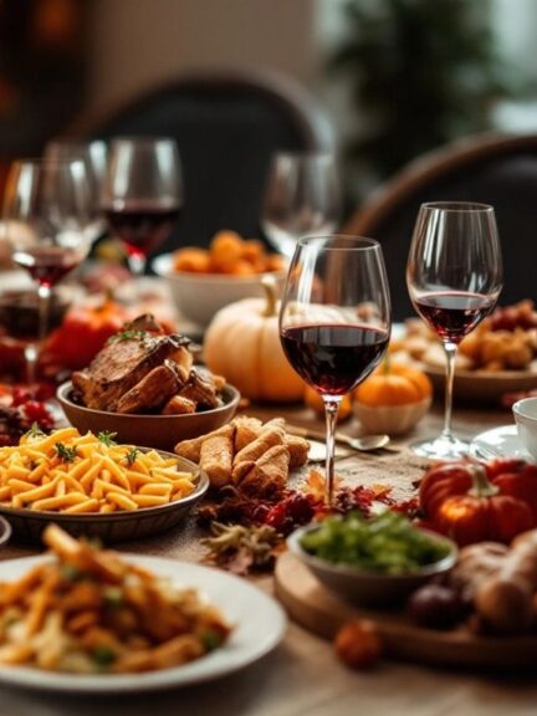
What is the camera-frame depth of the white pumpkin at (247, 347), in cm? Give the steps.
Edges: (266, 275), (266, 402)
Real span across the line of sight ≈ 16.5 cm
Span in pixels = 402 - 275 = 127 px
Focal length ≈ 1450 px
Distance = focal length * real span / span in pixels = 1450 * 16.5 / 127 = 188.4 cm
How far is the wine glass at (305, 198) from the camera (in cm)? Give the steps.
Edges: (289, 151), (289, 257)
Real span across the line of sight ≈ 17.8 cm
Span in pixels = 257 - 151 = 106 px
Distance = focal length * real span / span in pixels = 1450 * 17.8 / 106 = 243.5 cm
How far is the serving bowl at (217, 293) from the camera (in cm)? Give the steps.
Edges: (161, 274), (264, 292)
Real span across the line of sight ≈ 16.2 cm
Span in pixels = sqrt((264 - 161)^2 + (292 - 274)^2) = 105 px
Distance = focal length * real span / span in pixels = 1450 * 16.2 / 105 = 223.7 cm
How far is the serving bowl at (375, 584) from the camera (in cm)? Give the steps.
Edges: (286, 551), (457, 559)
Real span across the line of sight ≈ 13.5 cm
Span in pixels = sqrt((457 - 286)^2 + (559 - 551)^2) = 171 px
Distance = focal length * real span / span in pixels = 1450 * 13.5 / 171 = 114.5 cm
